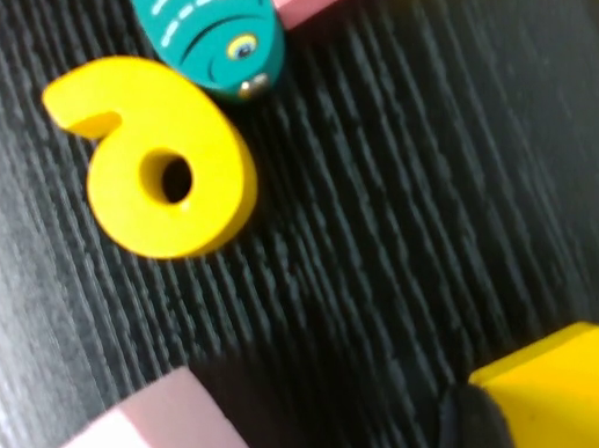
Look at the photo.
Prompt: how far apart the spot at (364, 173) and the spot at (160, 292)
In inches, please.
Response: 1.7 inches

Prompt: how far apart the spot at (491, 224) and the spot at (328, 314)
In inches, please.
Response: 1.3 inches

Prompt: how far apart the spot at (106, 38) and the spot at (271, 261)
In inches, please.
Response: 2.1 inches

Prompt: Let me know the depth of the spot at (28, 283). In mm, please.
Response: 135 millimeters

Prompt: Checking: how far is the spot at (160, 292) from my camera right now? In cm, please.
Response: 13.2 centimeters

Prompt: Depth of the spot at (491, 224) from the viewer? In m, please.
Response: 0.123 meters

